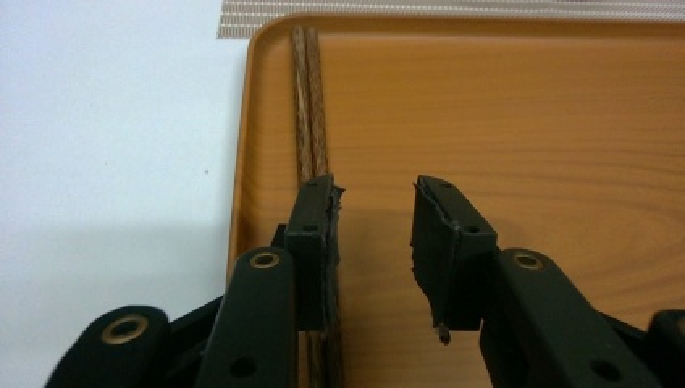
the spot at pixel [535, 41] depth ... 22 cm.
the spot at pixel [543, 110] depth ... 19 cm.
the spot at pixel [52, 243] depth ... 14 cm.
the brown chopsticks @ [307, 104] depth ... 18 cm.
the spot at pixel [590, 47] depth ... 22 cm.
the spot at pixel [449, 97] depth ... 19 cm.
